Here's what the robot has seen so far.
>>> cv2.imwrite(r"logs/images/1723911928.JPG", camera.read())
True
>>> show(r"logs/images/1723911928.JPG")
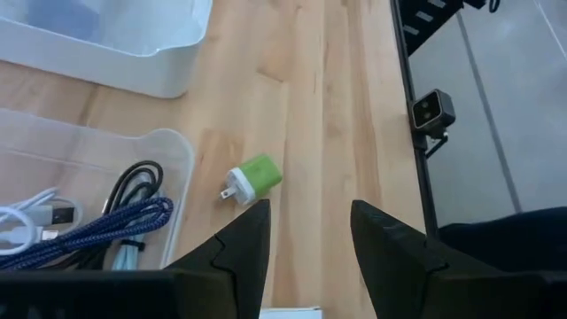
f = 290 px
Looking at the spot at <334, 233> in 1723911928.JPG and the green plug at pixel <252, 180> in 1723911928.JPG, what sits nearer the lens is the green plug at pixel <252, 180> in 1723911928.JPG.
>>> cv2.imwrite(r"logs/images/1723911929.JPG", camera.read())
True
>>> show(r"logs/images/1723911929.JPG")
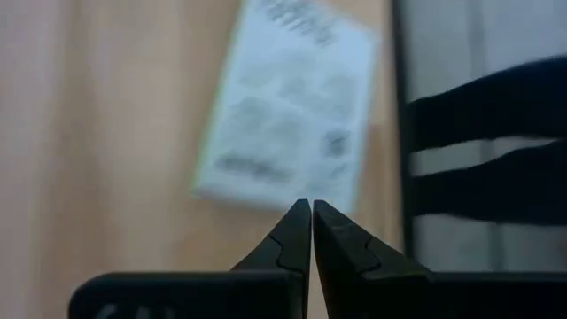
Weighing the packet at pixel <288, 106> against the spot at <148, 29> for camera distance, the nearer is the spot at <148, 29>.
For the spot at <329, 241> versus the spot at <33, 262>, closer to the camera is the spot at <329, 241>.
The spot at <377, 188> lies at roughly 0.187 m from the camera.
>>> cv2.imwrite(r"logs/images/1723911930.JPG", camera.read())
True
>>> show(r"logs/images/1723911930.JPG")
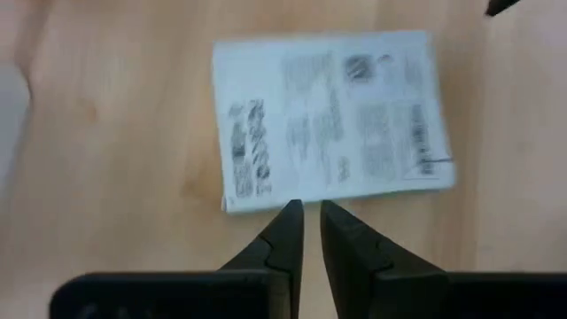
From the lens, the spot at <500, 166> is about 0.166 m away.
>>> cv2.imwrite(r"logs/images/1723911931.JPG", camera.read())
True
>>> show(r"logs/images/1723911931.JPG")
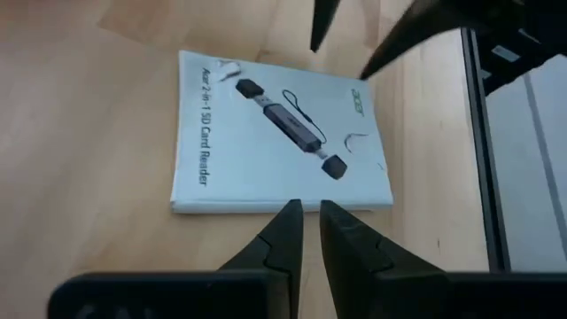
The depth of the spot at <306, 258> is 0.142 m.
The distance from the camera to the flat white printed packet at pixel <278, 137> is 0.151 m.
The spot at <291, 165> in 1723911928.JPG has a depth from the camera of 0.305 m.
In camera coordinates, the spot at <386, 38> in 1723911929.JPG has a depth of 0.203 m.
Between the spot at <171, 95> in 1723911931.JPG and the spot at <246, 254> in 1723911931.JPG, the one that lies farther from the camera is the spot at <171, 95> in 1723911931.JPG.
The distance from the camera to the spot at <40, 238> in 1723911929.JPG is 0.106 m.
